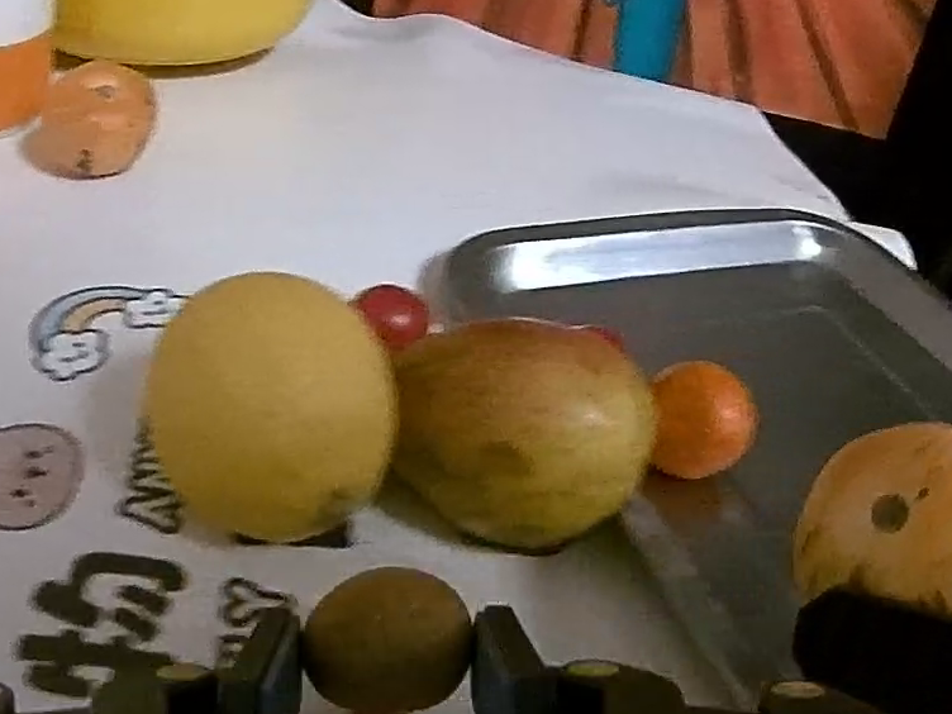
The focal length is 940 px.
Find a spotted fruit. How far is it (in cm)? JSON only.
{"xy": [91, 138], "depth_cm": 33.1}
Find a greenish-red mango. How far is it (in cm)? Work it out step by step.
Location: (523, 433)
Endpoints: (520, 551), (528, 319)
Size in the image = √((528 - 520)² + (551 - 319)²) = 232 px
Real size ≈ 5.2 cm
Distance = focal length · real size / size in the image = 940 · 5.2 / 232 = 21.1 cm
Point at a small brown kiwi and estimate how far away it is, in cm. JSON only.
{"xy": [386, 642], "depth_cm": 14.4}
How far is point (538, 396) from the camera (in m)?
0.195
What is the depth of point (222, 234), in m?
0.328
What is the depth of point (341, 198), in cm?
36.6
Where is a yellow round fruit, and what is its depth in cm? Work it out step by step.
Location: (270, 405)
Endpoints: (246, 540), (296, 275)
Size in the image = √((296 - 246)² + (540 - 275)²) = 270 px
Real size ≈ 5.8 cm
Distance = focal length · real size / size in the image = 940 · 5.8 / 270 = 20.2 cm
